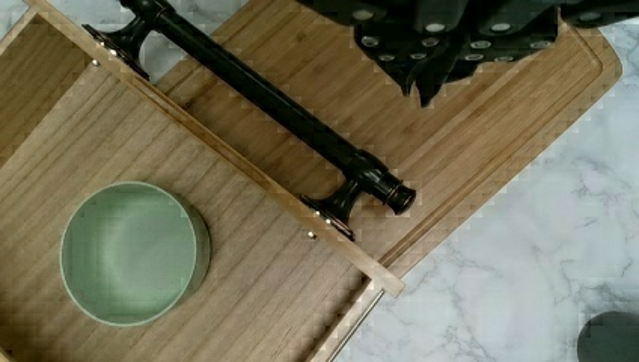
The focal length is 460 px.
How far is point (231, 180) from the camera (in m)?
0.419
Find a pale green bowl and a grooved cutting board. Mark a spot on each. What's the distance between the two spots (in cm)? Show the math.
Pale green bowl: pixel (128, 252), depth ≈ 41.1 cm
Grooved cutting board: pixel (483, 128), depth ≈ 42.8 cm
Offset across the image ≈ 33.7 cm
Depth offset = 42.8 - 41.1 = 1.7 cm
Total distance = √(offset across the image² + depth offset²) = √(33.7² + 1.7²) = 33.7 cm
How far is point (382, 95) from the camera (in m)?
0.440
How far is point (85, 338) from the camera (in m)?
0.410
